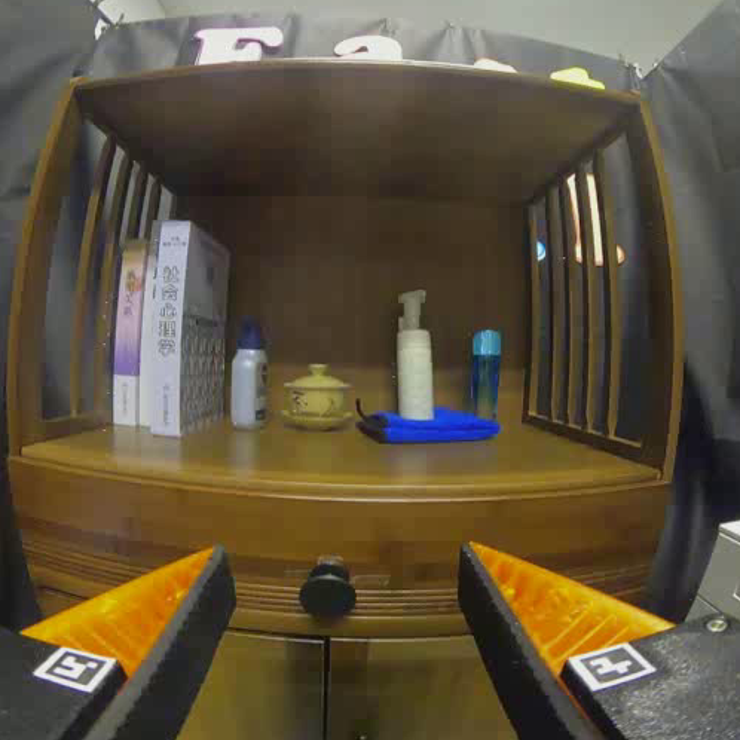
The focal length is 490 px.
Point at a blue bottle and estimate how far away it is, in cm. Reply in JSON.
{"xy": [488, 372], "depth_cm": 58.7}
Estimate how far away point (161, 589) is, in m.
0.113
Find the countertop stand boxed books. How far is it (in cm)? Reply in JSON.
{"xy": [174, 330], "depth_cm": 47.1}
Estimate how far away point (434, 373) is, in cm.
68.5
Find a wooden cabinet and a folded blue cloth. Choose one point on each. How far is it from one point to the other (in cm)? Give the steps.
Wooden cabinet: at (348, 505), depth ≈ 32.5 cm
Folded blue cloth: at (431, 430), depth ≈ 51.0 cm
Offset in the image plane ≈ 9.4 cm
Depth offset = 51.0 − 32.5 = 18.5 cm
Straight-line distance = √(offset in the image plane² + depth offset²) = √(9.4² + 18.5²) = 20.8 cm
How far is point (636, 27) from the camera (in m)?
1.315
